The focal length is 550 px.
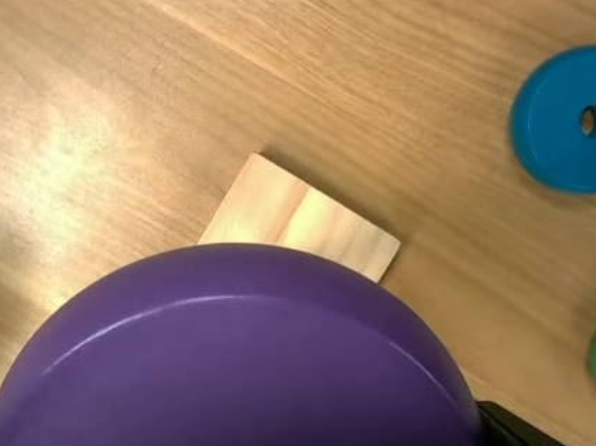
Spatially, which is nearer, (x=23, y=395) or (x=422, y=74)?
(x=23, y=395)

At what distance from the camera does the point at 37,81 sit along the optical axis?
26.9cm

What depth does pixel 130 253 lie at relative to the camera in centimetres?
28.1

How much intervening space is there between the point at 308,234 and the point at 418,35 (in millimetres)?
110

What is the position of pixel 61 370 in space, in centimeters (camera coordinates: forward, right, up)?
(6.8, -3.1, -1.9)

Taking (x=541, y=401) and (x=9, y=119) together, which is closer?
(x=9, y=119)

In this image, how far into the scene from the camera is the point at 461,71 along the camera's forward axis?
0.908 ft

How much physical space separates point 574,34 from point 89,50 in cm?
23.6

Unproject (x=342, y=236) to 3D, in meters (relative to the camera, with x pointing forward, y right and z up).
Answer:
(0.265, 0.020, -0.006)

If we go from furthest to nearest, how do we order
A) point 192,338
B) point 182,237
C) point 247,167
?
point 182,237, point 247,167, point 192,338

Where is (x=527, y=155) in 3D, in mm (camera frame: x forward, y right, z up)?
(268, 106, 31)

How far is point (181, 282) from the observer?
0.234 ft

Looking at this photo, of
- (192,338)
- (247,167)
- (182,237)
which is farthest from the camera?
(182,237)

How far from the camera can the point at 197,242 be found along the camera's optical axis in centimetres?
28.1

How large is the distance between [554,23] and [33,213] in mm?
276

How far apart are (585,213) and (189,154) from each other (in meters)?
0.199

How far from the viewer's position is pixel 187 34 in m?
0.269

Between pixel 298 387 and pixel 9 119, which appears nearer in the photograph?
pixel 298 387

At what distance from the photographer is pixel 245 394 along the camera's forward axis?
72 mm

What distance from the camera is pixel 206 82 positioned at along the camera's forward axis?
0.893ft

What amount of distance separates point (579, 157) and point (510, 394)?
0.125 metres

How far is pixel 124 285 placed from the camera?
73mm

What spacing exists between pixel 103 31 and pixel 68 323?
9.21 inches
